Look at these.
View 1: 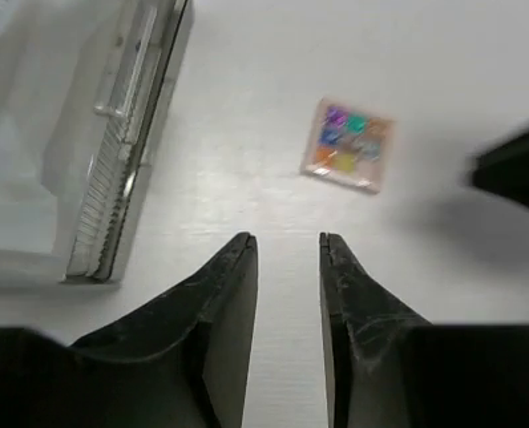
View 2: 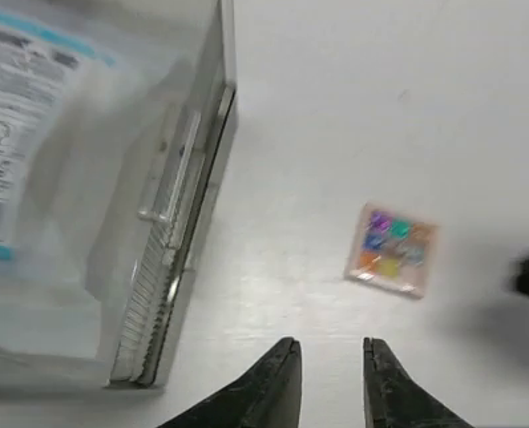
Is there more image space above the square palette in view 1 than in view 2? no
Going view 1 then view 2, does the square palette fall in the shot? yes
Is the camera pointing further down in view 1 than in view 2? yes
